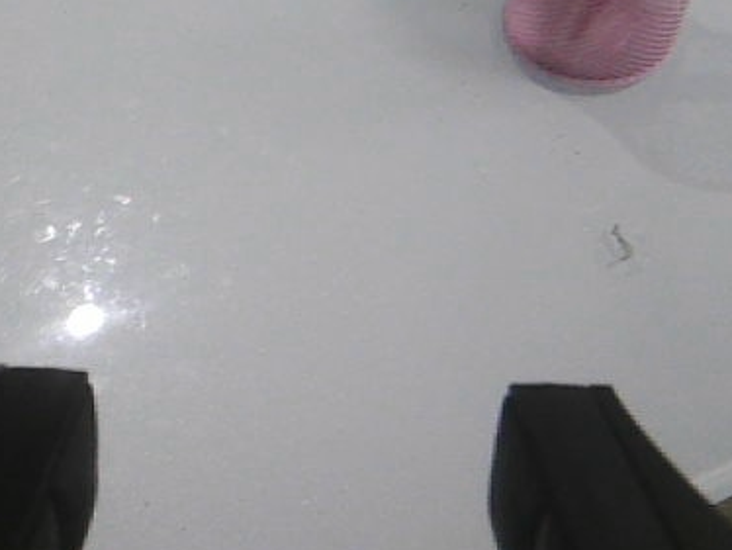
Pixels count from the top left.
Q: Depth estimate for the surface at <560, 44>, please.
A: 0.431 m or so.
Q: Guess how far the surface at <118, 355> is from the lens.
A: Its depth is about 0.379 m.
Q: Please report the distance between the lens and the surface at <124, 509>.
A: Estimated at 0.348 m.
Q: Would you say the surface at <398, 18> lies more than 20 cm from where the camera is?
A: Yes
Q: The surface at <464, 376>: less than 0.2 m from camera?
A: No
